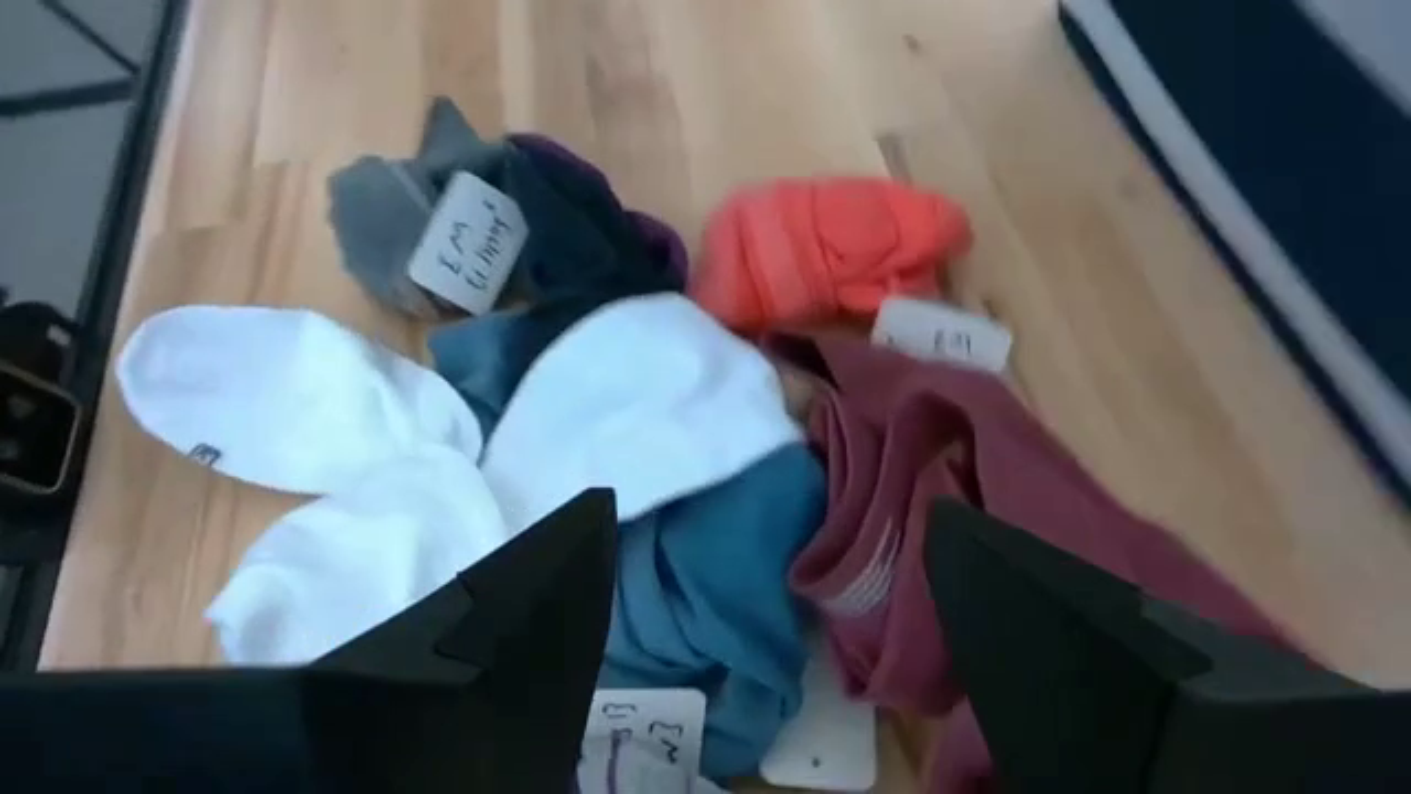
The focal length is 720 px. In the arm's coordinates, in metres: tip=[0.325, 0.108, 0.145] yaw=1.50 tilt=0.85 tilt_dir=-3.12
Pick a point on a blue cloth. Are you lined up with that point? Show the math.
Blue cloth: pixel (708, 625)
Where the gripper would land if lowered vertically: (780, 643)
Error right in the image ≈ -0.020 m
Error up in the image ≈ 0.005 m
Image right, in the arm's axes = (cos(yaw), sin(yaw)) = (cos(1.50), sin(1.50)) = (0.071, 0.997)
Image up, in the arm's axes = (-sin(yaw), cos(yaw)) = (-0.997, 0.071)
Move = error right * image right + error up * image up = -0.020 * (0.071, 0.997) + 0.005 * (-0.997, 0.071) = (-0.006, -0.020) m
New position = tip + move = (0.325, 0.108) + (-0.006, -0.020) = (0.319, 0.088) m
Length of the move = sqrt((-0.006)^2 + (-0.020)^2) = 0.021 m
Lined up (within 0.02 m)? 0.021 >= 0.02, so no
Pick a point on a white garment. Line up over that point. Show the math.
White garment: pixel (375, 543)
Where the gripper would land if lowered vertically: (780, 643)
Error right in the image ≈ -0.124 m
Error up in the image ≈ 0.029 m
Image right, in the arm's axes = (cos(yaw), sin(yaw)) = (cos(1.50), sin(1.50)) = (0.071, 0.997)
Image up, in the arm's axes = (-sin(yaw), cos(yaw)) = (-0.997, 0.071)
Move = error right * image right + error up * image up = -0.124 * (0.071, 0.997) + 0.029 * (-0.997, 0.071) = (-0.038, -0.122) m
New position = tip + move = (0.325, 0.108) + (-0.038, -0.122) = (0.287, -0.014) m
Length of the move = sqrt((-0.038)^2 + (-0.122)^2) = 0.128 m
Lined up before the move (within 0.02 m)? 0.128 >= 0.02, so no
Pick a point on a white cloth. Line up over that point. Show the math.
White cloth: pixel (644, 411)
Where the gripper would land if lowered vertically: (780, 643)
Error right in the image ≈ -0.039 m
Error up in the image ≈ 0.066 m
Image right, in the arm's axes = (cos(yaw), sin(yaw)) = (cos(1.50), sin(1.50)) = (0.071, 0.997)
Image up, in the arm's axes = (-sin(yaw), cos(yaw)) = (-0.997, 0.071)
Move = error right * image right + error up * image up = -0.039 * (0.071, 0.997) + 0.066 * (-0.997, 0.071) = (-0.069, -0.034) m
New position = tip + move = (0.325, 0.108) + (-0.069, -0.034) = (0.256, 0.074) m
Length of the move = sqrt((-0.069)^2 + (-0.034)^2) = 0.077 m
Lined up before the move (within 0.02 m)? 0.077 >= 0.02, so no
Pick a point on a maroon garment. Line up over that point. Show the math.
Maroon garment: pixel (922, 431)
Where the gripper would land if lowered vertically: (780, 643)
Error right in the image ≈ 0.045 m
Error up in the image ≈ 0.059 m
Image right, in the arm's axes = (cos(yaw), sin(yaw)) = (cos(1.50), sin(1.50)) = (0.071, 0.997)
Image up, in the arm's axes = (-sin(yaw), cos(yaw)) = (-0.997, 0.071)
Move = error right * image right + error up * image up = 0.045 * (0.071, 0.997) + 0.059 * (-0.997, 0.071) = (-0.056, 0.049) m
New position = tip + move = (0.325, 0.108) + (-0.056, 0.049) = (0.269, 0.157) m
Length of the move = sqrt((-0.056)^2 + 0.049^2) = 0.074 m
Lined up before the move (within 0.02 m)? 0.074 >= 0.02, so no
